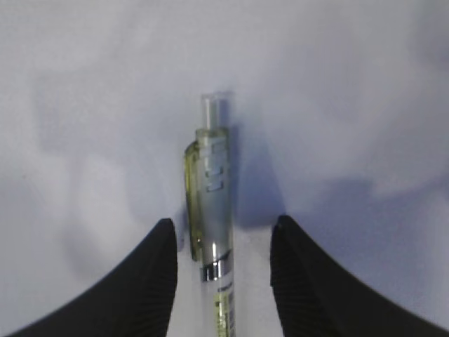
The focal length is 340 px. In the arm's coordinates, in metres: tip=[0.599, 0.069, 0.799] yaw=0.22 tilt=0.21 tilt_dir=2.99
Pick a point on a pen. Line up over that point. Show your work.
Pen: pixel (206, 157)
Where the gripper would land: (222, 227)
Gap right in the picture ≈ -0.005 m
Gap up in the picture ≈ 0.027 m
Picture right, in the arm's axes = (cos(yaw), sin(yaw)) = (cos(0.22), sin(0.22)) = (0.976, 0.218)
Picture up, in the arm's axes = (-sin(yaw), cos(yaw)) = (-0.218, 0.976)
Move = gap right · picture right + gap up · picture up = -0.005 · (0.976, 0.218) + 0.027 · (-0.218, 0.976) = (-0.011, 0.025) m
Goal = tip + move = (0.599, 0.069) + (-0.011, 0.025) = (0.588, 0.094) m
Distance to move = √((-0.011)² + 0.025²) = 0.027 m
Lined up to begin with (within 0.02 m)? 0.027 ≥ 0.02, so no
